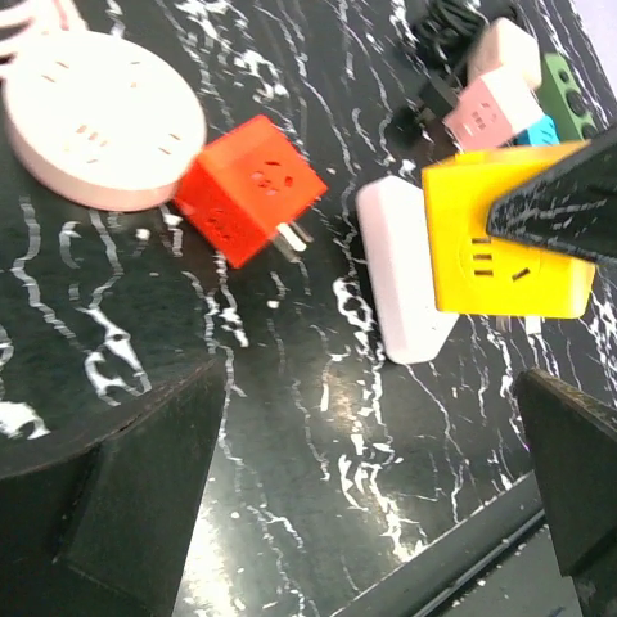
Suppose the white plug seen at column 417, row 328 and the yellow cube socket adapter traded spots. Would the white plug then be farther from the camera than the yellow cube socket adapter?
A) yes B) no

B)

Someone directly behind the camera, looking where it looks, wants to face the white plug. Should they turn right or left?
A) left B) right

B)

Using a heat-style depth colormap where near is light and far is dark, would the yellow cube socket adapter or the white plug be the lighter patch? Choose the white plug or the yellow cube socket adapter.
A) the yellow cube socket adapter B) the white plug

A)

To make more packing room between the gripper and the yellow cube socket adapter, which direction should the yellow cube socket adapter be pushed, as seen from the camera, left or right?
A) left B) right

B)

